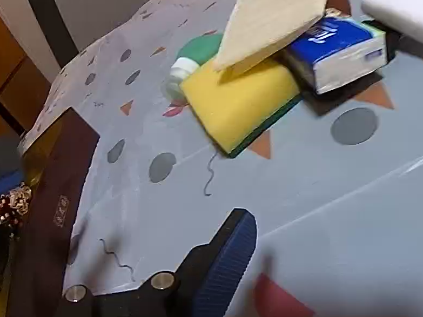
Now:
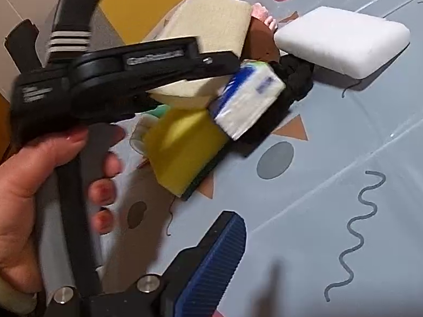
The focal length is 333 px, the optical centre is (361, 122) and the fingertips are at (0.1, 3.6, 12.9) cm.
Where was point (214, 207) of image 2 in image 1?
[272, 171]
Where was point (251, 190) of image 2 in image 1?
[327, 153]
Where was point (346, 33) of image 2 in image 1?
out of view
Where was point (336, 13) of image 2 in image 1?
out of view
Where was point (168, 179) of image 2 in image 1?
[219, 130]
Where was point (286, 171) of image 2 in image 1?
[370, 138]
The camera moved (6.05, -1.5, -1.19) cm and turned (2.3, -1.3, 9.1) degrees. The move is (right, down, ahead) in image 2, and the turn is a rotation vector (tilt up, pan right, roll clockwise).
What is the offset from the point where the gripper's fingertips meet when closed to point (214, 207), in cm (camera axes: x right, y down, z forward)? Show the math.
In image 1: (272, 171)
Lens distortion: too large to triangulate
Depth ≈ 21.5 cm
Right of the camera ≈ -10.5 cm
Down from the camera ≈ 6.1 cm
From the fingertips = (right, down, depth) - fingertips = (-10.5, 6.1, 21.5) - (0.1, 3.6, 12.9) = (-10.6, 2.5, 8.6) cm
Would closing now pinch that exact spot? no
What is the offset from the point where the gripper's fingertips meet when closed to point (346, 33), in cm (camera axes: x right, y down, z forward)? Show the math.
In image 1: out of view, so can't triangulate
Depth ≈ 23.5 cm
Right of the camera = (x - centre x) · depth / focal length = (346 - 361) · 23.5 / 333 = -1.1 cm
Down from the camera = (y - centre y) · depth / focal length = (33 - 122) · 23.5 / 333 = -6.3 cm
From the fingertips = (right, down, depth) - fingertips = (-1.1, -6.3, 23.5) - (0.1, 3.6, 12.9) = (-1.2, -9.9, 10.6) cm
Would closing now pinch that exact spot? no
